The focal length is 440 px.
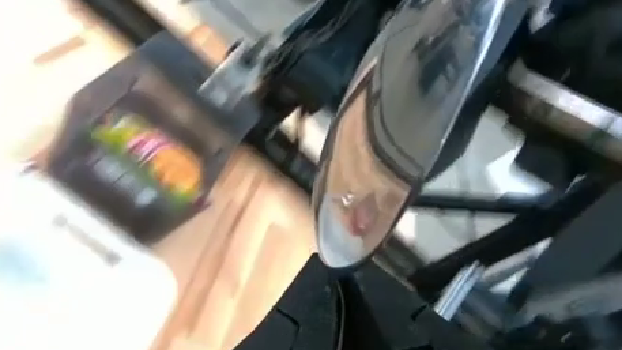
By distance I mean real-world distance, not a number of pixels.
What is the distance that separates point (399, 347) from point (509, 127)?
0.140m

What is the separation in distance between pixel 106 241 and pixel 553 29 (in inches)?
11.56

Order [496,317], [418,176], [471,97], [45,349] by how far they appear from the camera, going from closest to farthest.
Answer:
[418,176] → [471,97] → [45,349] → [496,317]

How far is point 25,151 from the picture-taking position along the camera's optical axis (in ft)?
1.207

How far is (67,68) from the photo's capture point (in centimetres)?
45.4

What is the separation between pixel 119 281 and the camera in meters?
0.355

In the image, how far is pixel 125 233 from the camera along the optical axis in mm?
397

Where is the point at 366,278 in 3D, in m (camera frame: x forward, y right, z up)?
(0.088, 0.011, -0.021)

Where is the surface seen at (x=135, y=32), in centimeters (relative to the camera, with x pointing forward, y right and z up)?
(54.5, -21.9, 17.8)

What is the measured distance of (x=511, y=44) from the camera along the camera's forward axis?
0.514 ft

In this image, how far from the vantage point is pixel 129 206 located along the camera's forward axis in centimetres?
36.8

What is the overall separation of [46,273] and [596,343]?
742 mm

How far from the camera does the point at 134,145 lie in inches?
13.77

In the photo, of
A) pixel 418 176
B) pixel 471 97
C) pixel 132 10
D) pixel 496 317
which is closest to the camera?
pixel 418 176

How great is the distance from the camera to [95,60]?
49.1cm

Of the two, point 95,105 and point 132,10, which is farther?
point 132,10

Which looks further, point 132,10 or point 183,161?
point 132,10

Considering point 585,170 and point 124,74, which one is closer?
point 585,170

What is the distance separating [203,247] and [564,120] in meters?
0.366

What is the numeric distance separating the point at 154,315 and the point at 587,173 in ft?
1.090

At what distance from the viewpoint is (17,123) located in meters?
0.378

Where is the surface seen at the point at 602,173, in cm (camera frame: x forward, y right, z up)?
(15.5, 10.0, 0.0)

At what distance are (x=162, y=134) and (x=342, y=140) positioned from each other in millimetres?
322
